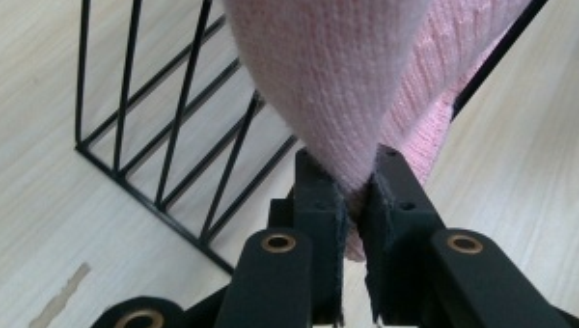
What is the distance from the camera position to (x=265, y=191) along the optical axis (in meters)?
0.254

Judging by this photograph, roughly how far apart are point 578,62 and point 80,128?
1.167 feet

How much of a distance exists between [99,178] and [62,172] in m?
0.021

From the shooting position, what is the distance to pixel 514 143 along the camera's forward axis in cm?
28.0

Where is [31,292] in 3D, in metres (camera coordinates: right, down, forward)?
(-0.133, 0.066, 0.223)

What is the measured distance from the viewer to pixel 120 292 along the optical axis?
0.226m

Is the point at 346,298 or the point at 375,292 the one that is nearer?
the point at 375,292

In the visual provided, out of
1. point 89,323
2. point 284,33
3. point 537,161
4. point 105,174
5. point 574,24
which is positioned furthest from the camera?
point 574,24

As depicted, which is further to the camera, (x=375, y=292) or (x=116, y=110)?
(x=116, y=110)

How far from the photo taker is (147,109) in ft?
0.881

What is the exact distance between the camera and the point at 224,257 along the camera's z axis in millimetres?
237

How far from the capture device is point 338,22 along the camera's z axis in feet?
0.213

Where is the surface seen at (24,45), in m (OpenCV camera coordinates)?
(-0.176, -0.079, 0.280)

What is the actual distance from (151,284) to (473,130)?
0.739 feet

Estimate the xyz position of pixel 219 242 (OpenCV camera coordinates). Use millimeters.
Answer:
(-40, 44, 240)

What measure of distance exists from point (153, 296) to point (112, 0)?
208 millimetres

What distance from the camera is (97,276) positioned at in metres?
0.228

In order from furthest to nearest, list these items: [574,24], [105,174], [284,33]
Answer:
[574,24] > [105,174] > [284,33]

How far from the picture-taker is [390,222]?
3.08 inches

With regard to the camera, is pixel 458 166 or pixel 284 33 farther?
pixel 458 166

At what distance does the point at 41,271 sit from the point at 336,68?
22.1 centimetres

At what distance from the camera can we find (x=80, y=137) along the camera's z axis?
0.249m

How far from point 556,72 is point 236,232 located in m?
0.266
